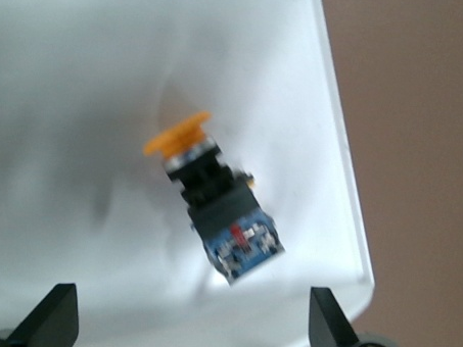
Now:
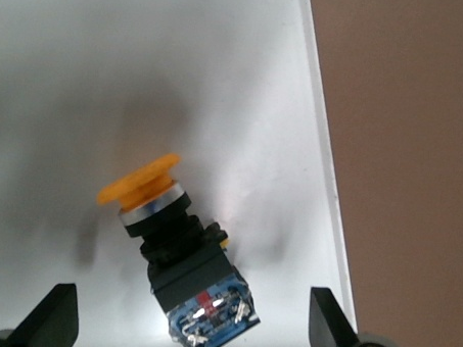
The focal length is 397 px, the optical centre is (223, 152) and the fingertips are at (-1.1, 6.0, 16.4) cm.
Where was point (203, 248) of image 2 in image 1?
[233, 188]
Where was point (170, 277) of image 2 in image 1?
[207, 212]
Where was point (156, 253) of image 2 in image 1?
[194, 194]
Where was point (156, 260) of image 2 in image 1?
[195, 200]
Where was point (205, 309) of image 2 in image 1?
[238, 239]
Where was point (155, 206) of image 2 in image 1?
[192, 156]
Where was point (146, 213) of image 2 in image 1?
[185, 162]
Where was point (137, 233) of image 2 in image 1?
[177, 179]
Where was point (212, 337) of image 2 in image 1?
[244, 264]
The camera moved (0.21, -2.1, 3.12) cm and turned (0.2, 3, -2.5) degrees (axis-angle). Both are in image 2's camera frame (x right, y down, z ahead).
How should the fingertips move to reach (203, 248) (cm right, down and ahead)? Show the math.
In image 1: (233, 188)
Lens distortion: small
With the camera's turn undone = (233, 188) rotated by (-0.2, -3, 2.5) degrees = (211, 189)
Shift in y = 189 − 248 = -59 px
Pixels from centre = 189 − 152 = 37 px
Depth = (focal length × move down − pixels from centre × move ahead) ÷ shift = (397 × (-2.1) − 37 × 3.12) ÷ (-59) = (-833.7 − 115.44) ÷ (-59) = -949.14 ÷ (-59) = 16.1 cm
Right of the camera = (x − centre x) × depth ÷ focal length = (203 − 223) × 16.1 ÷ 397 = -0.8 cm
Down from the camera = (y − centre y) × depth ÷ focal length = (248 − 152) × 16.1 ÷ 397 = 3.9 cm
From the fingertips = (right, down, depth) − fingertips = (-0.8, 3.9, 16.1) − (-1.1, 6.0, 16.4) = (0.3, -2.1, -0.3) cm
Would the fingertips close on that exact spot? no
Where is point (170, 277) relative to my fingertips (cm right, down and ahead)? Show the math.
In image 1: (207, 212)
Lens distortion: small
With the camera's turn undone = (207, 212) rotated by (-0.2, -3, 2.5) degrees = (183, 212)
Shift in y = 212 − 277 = -65 px
Pixels from centre = 212 − 152 = 60 px
Depth = (focal length × move down − pixels from centre × move ahead) ÷ shift = (397 × (-2.1) − 60 × 3.12) ÷ (-65) = (-833.7 − 187.2) ÷ (-65) = -1020.9 ÷ (-65) = 15.7 cm
Right of the camera = (x − centre x) × depth ÷ focal length = (170 − 223) × 15.7 ÷ 397 = -2.1 cm
Down from the camera = (y − centre y) × depth ÷ focal length = (277 − 152) × 15.7 ÷ 397 = 4.9 cm
From the fingertips = (right, down, depth) − fingertips = (-2.1, 4.9, 15.7) − (-1.1, 6.0, 16.4) = (-1.0, -1.1, -0.7) cm
Would the fingertips close on that exact spot? maybe
